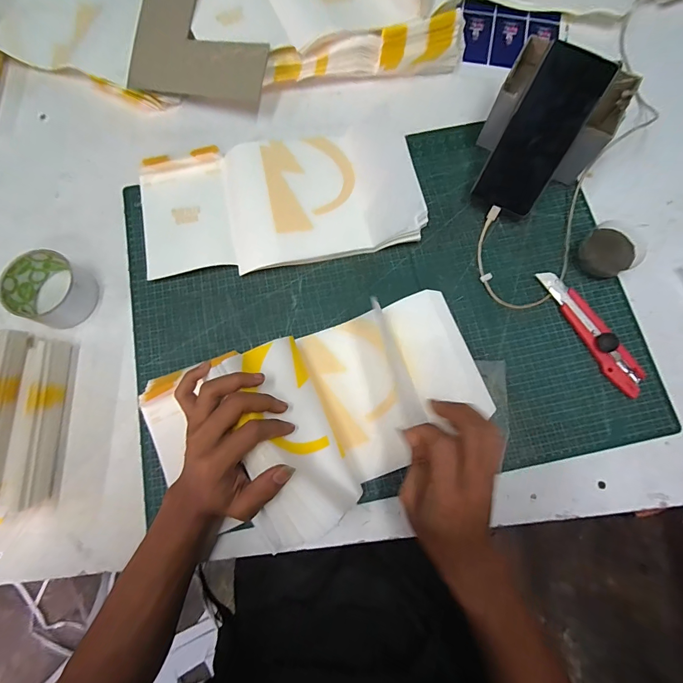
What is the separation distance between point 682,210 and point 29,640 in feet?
5.749

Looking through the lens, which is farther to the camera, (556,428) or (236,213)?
(236,213)

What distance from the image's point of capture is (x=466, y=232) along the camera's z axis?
17.87 inches

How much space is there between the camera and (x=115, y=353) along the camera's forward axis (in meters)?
0.426

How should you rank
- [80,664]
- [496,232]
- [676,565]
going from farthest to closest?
[676,565] → [496,232] → [80,664]

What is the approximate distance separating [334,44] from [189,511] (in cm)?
58.8

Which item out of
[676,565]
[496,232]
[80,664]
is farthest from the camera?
[676,565]

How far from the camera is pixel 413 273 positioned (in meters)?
0.444

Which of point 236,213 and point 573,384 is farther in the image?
point 236,213

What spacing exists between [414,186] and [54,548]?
1.925 feet

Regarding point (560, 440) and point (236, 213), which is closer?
point (560, 440)

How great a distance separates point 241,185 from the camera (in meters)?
0.460

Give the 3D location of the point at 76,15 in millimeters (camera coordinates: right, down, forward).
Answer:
(-413, -509, 556)

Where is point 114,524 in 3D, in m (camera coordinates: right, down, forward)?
(-0.245, 0.199, 0.385)

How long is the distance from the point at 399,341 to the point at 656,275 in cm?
33.7

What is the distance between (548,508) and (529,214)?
1.165ft

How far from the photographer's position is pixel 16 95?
20.51 inches

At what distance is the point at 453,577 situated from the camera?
0.294m

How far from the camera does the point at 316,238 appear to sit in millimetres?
445

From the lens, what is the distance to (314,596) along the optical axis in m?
0.424

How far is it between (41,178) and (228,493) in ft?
1.613

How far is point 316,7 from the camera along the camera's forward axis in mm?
488

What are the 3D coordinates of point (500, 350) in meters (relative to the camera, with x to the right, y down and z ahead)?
(0.188, 0.010, 0.421)
